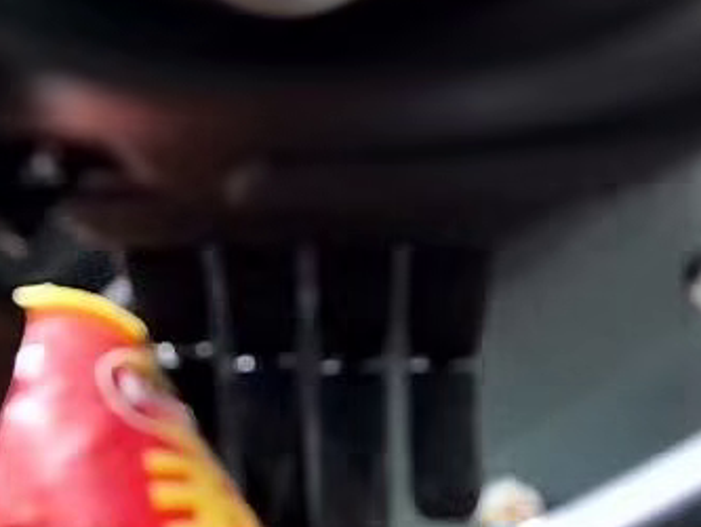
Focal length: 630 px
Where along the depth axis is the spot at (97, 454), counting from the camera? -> Estimated at 8.1 cm.
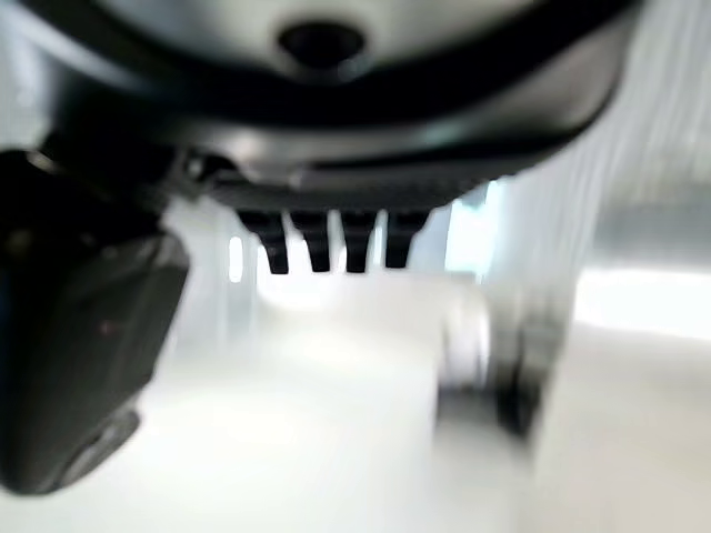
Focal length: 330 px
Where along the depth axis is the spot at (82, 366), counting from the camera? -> Estimated at 6.2 cm.
